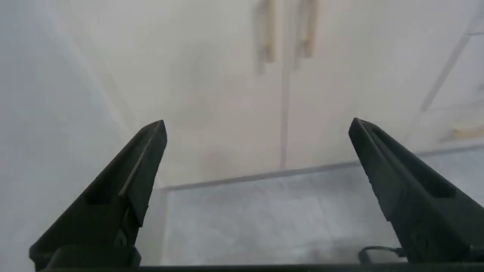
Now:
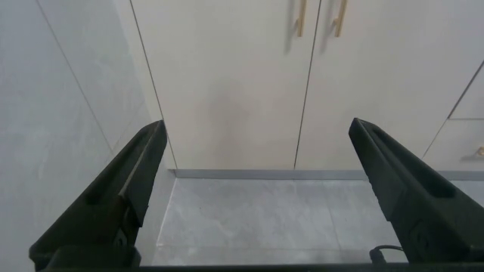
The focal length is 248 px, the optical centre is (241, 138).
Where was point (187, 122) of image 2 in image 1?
[171, 148]
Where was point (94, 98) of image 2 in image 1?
[74, 161]
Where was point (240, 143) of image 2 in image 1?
[226, 157]
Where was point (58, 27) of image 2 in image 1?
[20, 110]
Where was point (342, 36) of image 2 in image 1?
[314, 54]
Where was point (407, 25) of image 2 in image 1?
[378, 34]
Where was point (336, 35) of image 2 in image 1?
[308, 55]
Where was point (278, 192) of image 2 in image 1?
[270, 191]
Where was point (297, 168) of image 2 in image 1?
[286, 167]
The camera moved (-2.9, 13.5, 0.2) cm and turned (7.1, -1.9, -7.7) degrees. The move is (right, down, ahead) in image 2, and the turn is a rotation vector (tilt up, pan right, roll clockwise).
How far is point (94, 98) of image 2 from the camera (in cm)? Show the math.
In image 1: (74, 161)
Lens distortion: small
With the camera's turn undone = (74, 161) rotated by (-7.1, 1.9, 7.7) degrees = (80, 169)
Shift in y = 169 - 98 = 71 px
Pixels from centre = 169 - 138 = 31 px
Depth = (focal length × move down - pixels from centre × move ahead) / shift = (248 × 13.5 - 31 × 0.2) / 71 = (3348 - 6.2) / 71 = 3341.8 / 71 = 47.1 cm
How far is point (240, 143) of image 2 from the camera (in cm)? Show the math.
In image 1: (226, 157)
Lens distortion: small
With the camera's turn undone = (226, 157) rotated by (-7.1, 1.9, 7.7) degrees = (230, 187)
Shift in y = 187 - 143 = 44 px
Pixels from centre = 187 - 138 = 49 px
Depth = (focal length × move down - pixels from centre × move ahead) / shift = (248 × 13.5 - 49 × 0.2) / 44 = (3348 - 9.8) / 44 = 3338.2 / 44 = 75.9 cm
